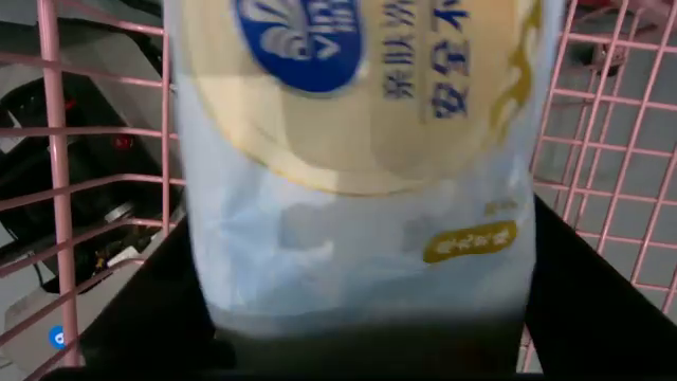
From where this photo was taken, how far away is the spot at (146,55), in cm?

That's 58.3 centimetres.

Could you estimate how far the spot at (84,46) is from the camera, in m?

Roughly 0.567 metres from the viewpoint.

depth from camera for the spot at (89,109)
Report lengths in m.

It's roughly 0.594 metres from the lens.

